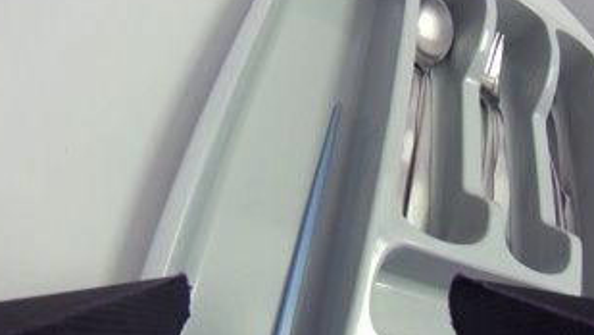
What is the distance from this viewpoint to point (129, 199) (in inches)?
8.09

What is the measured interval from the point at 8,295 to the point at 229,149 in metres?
0.14

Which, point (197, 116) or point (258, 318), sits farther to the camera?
point (197, 116)

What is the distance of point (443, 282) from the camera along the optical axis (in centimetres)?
20.7

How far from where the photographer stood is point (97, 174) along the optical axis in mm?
206

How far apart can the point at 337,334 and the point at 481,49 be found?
216mm

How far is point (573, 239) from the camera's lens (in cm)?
21.7

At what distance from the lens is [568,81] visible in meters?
0.34

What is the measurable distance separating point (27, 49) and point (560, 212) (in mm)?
374

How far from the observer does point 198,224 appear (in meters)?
0.20

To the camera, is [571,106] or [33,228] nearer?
[33,228]

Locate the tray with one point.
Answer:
[220,172]

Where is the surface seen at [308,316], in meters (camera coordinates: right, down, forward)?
(0.005, 0.070, 0.199)

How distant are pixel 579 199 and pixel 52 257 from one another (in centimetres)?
35.1

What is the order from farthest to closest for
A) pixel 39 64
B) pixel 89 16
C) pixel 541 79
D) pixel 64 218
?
1. pixel 541 79
2. pixel 89 16
3. pixel 39 64
4. pixel 64 218

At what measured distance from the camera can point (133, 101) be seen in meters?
0.23

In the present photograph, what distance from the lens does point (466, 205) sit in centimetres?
22.9

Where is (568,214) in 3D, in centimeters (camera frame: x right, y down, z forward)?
(20.1, 3.5, 28.0)

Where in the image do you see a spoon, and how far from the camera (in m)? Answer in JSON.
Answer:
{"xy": [437, 27], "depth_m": 0.303}
